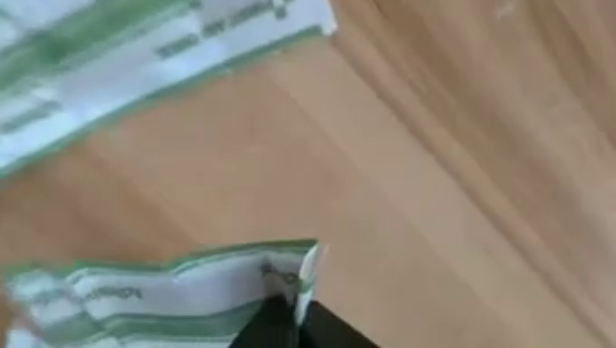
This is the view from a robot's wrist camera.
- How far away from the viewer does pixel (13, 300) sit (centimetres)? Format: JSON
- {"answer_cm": 14.0}
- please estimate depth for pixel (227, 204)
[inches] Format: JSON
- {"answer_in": 5.1}
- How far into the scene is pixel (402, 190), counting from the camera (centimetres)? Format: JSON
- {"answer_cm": 12.7}
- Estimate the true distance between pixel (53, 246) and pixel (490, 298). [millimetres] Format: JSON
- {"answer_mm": 105}
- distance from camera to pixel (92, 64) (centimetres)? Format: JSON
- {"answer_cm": 11.3}
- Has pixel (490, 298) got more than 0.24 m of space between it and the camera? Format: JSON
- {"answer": false}
